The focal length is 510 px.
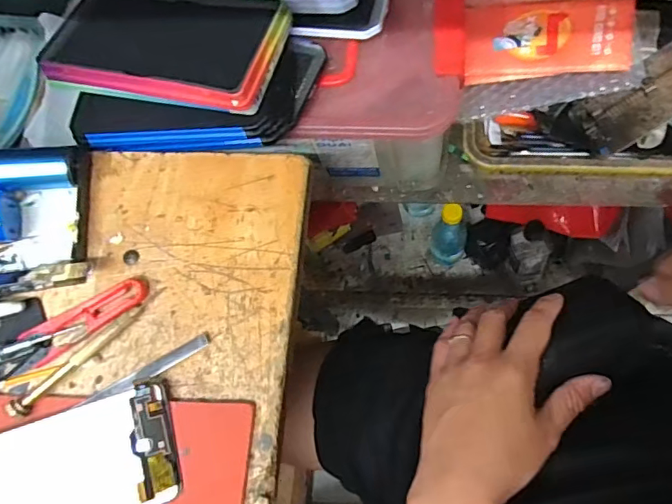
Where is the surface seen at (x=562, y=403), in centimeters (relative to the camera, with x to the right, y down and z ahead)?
(16.2, 10.8, 35.2)

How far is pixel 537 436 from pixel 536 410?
0.02 meters

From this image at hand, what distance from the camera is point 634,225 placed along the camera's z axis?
29.07 inches

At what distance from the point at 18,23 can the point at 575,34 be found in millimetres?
574

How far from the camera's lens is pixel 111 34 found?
0.43 meters

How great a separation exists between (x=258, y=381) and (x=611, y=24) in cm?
41.9

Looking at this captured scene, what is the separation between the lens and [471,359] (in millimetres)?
376

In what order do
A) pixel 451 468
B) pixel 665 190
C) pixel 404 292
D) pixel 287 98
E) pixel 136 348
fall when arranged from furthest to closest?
pixel 404 292, pixel 665 190, pixel 287 98, pixel 136 348, pixel 451 468

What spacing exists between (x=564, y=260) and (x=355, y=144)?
58.9 centimetres

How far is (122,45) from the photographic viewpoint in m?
0.43

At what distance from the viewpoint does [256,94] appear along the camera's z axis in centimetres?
38.1

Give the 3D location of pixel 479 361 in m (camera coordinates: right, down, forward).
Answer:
(0.106, 0.081, 0.368)

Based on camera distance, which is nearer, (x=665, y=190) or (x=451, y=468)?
(x=451, y=468)

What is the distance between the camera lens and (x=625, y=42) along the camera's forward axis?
0.41m

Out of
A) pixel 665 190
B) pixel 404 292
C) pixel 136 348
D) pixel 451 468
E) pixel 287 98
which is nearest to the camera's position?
pixel 451 468

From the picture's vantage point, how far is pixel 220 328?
0.36m

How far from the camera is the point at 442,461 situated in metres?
0.34

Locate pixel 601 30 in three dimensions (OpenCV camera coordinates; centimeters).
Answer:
(23.8, -19.9, 42.3)

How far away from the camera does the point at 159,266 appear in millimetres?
381

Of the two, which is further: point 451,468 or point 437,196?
point 437,196

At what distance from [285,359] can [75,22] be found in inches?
12.83

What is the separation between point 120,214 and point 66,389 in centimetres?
12.2

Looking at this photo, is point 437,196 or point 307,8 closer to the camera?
point 307,8
